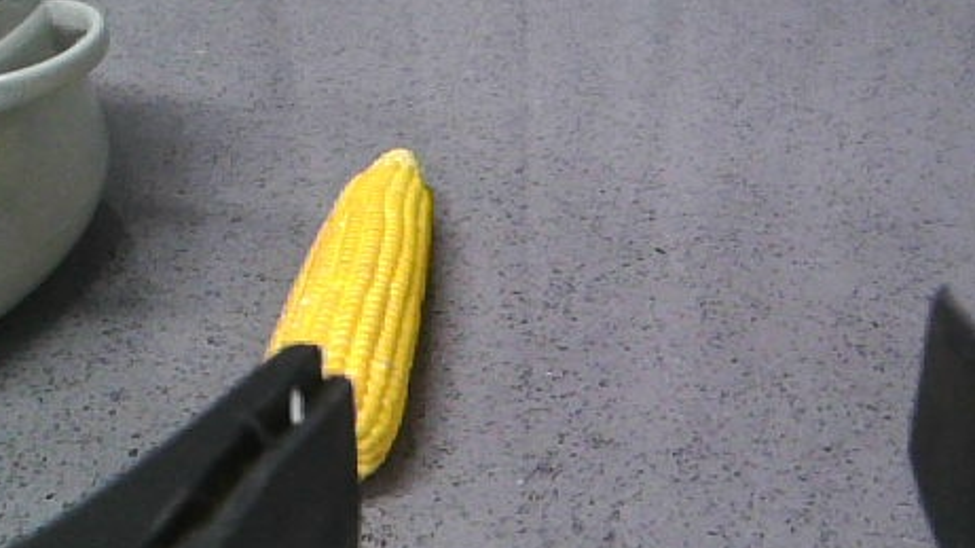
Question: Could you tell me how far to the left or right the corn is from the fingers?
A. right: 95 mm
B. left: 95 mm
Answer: B

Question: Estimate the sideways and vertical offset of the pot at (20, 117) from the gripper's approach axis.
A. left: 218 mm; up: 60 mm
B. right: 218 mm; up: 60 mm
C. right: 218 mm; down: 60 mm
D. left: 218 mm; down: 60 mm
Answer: D

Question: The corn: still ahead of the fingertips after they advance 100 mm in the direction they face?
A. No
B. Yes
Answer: B

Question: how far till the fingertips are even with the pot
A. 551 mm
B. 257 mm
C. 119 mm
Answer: B

